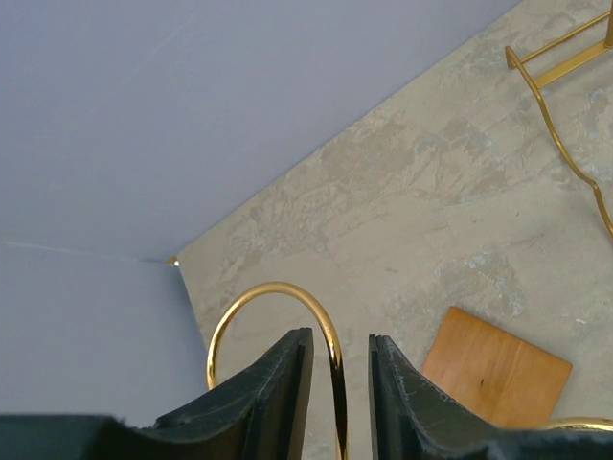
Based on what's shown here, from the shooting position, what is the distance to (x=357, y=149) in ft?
1.619

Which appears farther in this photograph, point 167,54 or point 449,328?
point 449,328

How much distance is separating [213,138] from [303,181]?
12.8 cm

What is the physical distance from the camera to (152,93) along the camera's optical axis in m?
0.367

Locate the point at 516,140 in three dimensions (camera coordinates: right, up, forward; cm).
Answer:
(21.8, 9.3, 40.4)

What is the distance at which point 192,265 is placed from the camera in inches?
23.45

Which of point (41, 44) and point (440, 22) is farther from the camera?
point (440, 22)

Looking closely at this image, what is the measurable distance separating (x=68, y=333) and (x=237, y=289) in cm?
18.7

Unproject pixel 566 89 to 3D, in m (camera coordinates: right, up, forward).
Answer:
(0.263, 0.142, 0.387)

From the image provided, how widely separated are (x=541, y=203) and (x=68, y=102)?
1.407 ft

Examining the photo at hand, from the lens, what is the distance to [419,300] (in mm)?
433

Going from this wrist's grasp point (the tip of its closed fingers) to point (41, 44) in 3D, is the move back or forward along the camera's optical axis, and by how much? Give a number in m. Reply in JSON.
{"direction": "forward", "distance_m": 0.152}

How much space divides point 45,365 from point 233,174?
0.273 metres

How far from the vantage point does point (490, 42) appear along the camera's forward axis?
431 mm

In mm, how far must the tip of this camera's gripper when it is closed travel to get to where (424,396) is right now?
81

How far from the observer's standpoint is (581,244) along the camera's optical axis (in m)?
0.362

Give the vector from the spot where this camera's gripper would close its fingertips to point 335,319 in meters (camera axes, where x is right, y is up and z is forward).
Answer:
(0.026, -0.079, 0.329)

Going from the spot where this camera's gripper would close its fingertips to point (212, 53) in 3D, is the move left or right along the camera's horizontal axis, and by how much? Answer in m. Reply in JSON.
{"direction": "left", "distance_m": 0.086}

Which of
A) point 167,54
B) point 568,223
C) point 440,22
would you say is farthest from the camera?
point 440,22

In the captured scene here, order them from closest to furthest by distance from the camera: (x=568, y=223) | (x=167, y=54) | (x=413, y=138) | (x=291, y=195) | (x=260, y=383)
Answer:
1. (x=260, y=383)
2. (x=167, y=54)
3. (x=568, y=223)
4. (x=413, y=138)
5. (x=291, y=195)

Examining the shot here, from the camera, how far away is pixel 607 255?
1.150 ft

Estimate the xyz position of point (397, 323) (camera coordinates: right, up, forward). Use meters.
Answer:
(0.100, -0.102, 0.441)

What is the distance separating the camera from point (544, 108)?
0.366m

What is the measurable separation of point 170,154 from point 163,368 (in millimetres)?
266

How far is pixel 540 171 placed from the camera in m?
0.389

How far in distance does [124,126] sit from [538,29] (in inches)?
16.73

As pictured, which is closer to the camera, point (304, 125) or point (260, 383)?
point (260, 383)
